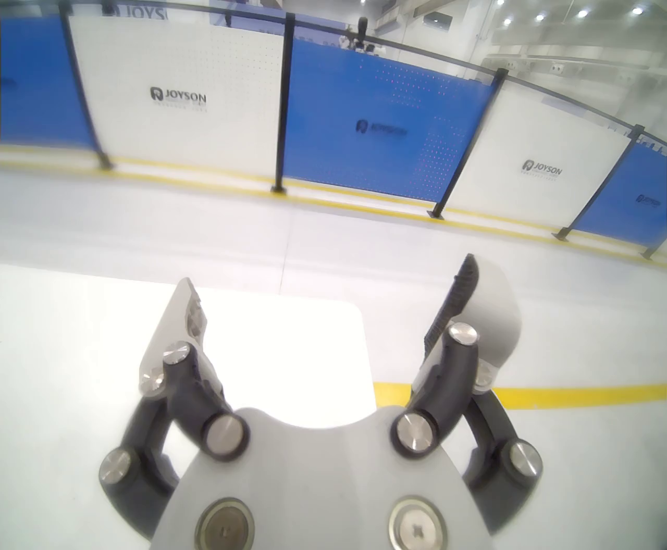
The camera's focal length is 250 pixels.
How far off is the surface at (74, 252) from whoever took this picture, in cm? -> 126.9 centimetres
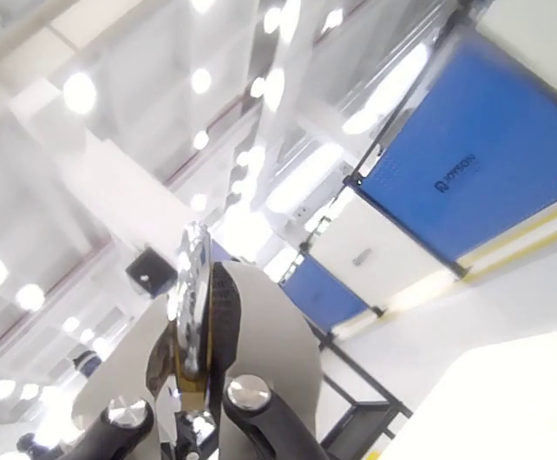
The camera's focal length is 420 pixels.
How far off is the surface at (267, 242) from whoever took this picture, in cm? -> 690.0 centimetres
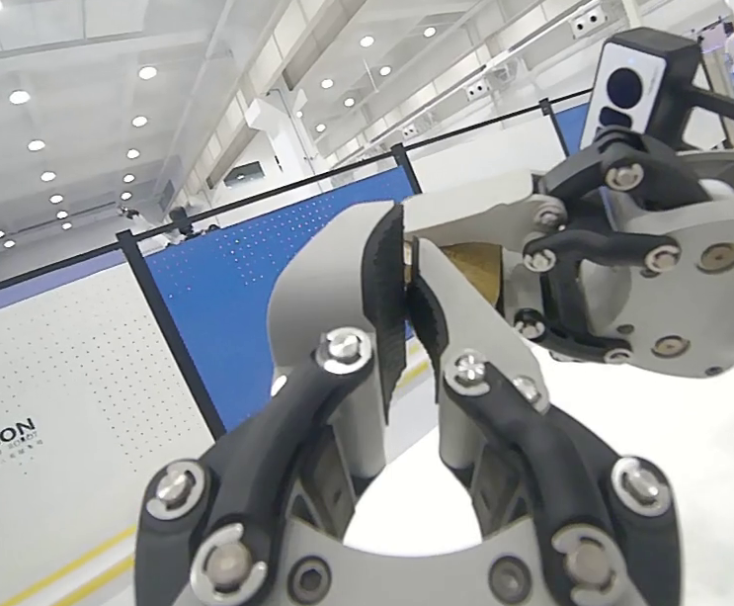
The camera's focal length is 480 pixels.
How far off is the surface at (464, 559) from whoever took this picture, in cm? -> 7.0 centimetres
